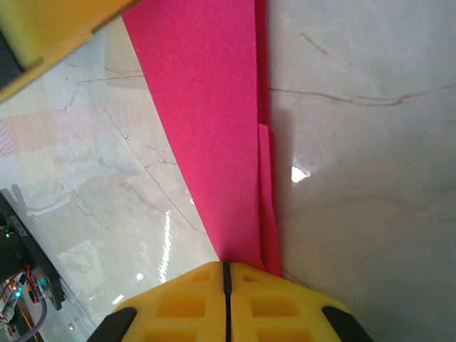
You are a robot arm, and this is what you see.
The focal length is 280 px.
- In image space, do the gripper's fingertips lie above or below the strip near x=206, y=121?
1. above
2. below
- 2.
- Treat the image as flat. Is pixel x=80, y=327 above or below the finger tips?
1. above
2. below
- 2.
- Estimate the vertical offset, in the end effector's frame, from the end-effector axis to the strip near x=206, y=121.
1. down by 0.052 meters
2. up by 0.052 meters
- 2.
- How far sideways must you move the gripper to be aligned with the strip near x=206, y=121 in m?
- left by 0.006 meters
